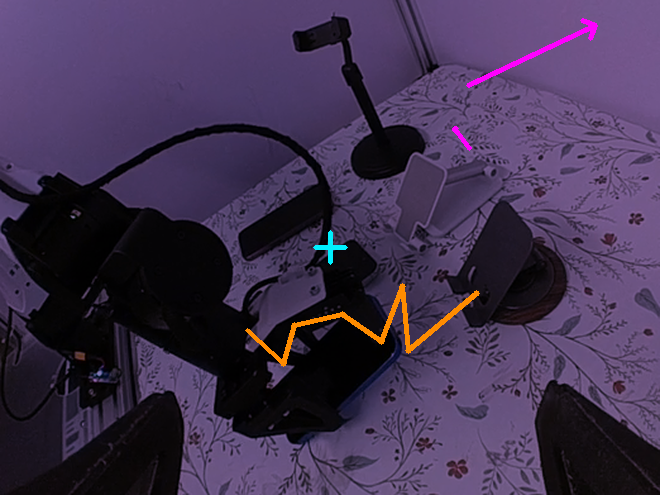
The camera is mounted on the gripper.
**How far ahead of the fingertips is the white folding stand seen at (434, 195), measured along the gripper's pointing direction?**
34.0 centimetres

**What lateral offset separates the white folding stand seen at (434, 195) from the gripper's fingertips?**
8.4 centimetres right

